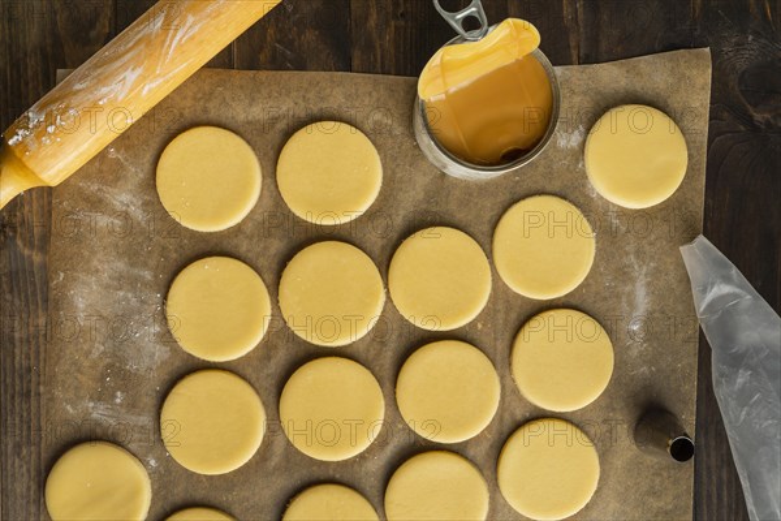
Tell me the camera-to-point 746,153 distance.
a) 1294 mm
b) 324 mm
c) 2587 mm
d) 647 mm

d

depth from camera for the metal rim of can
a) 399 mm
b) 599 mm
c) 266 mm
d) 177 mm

b

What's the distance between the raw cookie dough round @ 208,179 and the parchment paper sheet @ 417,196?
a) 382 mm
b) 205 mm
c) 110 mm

c

